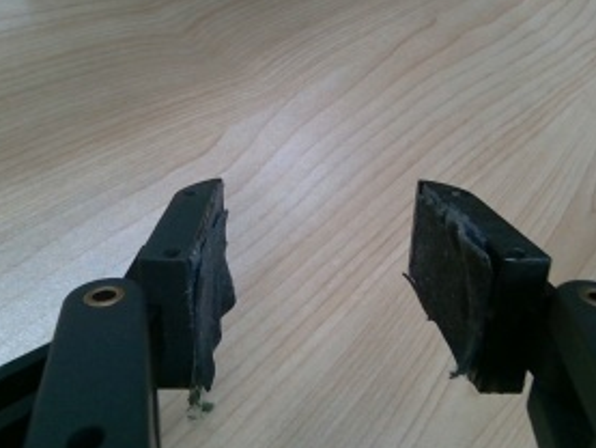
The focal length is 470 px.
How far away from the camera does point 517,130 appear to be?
9.58 inches

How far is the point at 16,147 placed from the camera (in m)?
0.14

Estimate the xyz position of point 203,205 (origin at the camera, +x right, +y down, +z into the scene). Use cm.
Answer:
(-1.9, -0.4, 9.1)

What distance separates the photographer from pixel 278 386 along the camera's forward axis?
145mm

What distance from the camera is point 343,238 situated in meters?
0.18

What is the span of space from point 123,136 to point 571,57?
278 mm

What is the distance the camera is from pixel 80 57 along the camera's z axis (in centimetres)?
16.7

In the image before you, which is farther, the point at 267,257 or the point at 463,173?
the point at 463,173

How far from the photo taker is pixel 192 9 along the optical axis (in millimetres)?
197

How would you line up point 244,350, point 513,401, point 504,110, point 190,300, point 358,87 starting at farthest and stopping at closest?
point 504,110, point 358,87, point 513,401, point 244,350, point 190,300

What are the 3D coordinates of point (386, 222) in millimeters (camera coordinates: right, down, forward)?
(34, -1, 187)

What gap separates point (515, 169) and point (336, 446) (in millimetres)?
158

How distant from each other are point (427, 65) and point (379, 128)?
0.191 feet

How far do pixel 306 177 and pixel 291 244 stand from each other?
0.03 metres

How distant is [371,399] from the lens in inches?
6.07

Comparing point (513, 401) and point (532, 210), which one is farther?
point (532, 210)

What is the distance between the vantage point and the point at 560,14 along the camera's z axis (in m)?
0.32

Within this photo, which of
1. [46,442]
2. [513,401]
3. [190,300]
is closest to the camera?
[46,442]

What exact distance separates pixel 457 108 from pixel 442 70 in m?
0.03

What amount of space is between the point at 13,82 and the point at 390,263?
0.488 ft

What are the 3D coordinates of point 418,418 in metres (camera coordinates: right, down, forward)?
(0.039, 0.064, 0.158)

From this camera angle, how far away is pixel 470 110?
23.6 centimetres

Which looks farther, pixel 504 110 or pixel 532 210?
pixel 504 110
